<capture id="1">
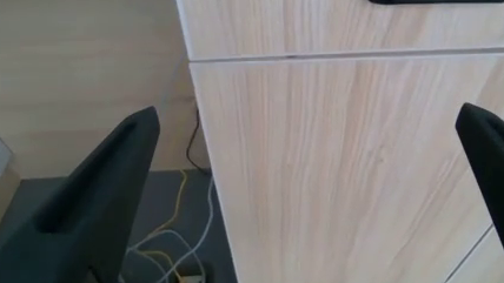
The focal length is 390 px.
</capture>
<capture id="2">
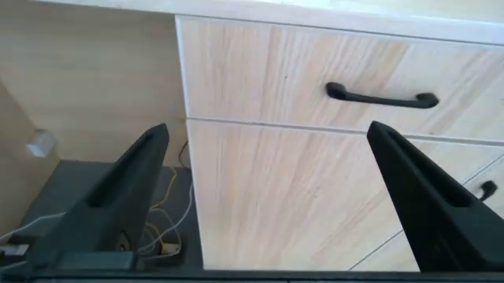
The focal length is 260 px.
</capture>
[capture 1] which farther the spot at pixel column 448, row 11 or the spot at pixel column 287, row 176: The spot at pixel column 287, row 176
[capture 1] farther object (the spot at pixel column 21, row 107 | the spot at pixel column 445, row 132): The spot at pixel column 21, row 107
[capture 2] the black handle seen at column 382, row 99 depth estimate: 31 cm
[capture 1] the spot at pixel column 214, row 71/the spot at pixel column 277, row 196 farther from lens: The spot at pixel column 277, row 196
